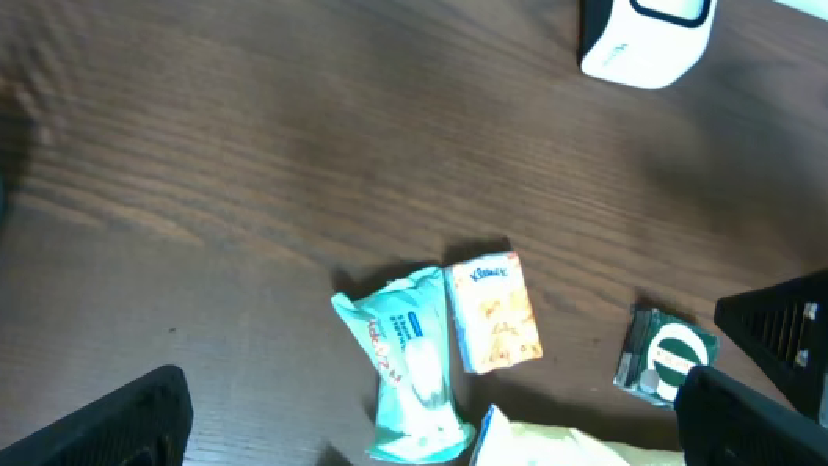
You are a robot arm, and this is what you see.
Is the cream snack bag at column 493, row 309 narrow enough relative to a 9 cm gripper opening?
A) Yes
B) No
A)
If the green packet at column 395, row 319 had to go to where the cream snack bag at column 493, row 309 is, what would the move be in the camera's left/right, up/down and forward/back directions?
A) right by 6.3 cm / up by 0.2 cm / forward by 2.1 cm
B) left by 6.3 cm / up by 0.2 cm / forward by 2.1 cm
A)
